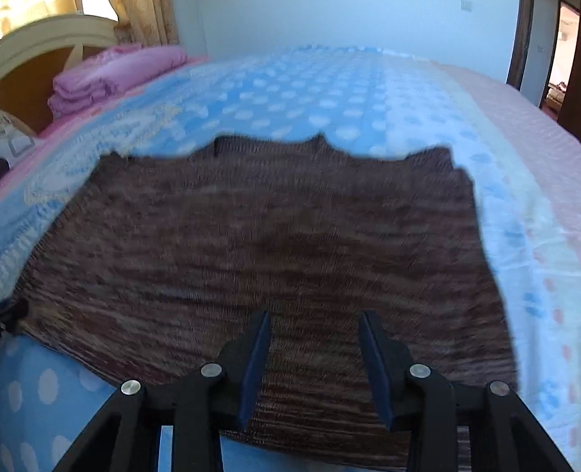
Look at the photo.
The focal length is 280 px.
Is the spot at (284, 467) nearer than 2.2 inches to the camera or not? no
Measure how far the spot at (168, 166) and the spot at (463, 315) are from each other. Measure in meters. About 0.297 meters, straight-line.
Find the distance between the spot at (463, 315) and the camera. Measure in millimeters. Somewhere near 123 millimeters.
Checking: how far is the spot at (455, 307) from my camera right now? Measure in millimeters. Maybe 127 millimeters.
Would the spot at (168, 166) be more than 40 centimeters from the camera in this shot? no
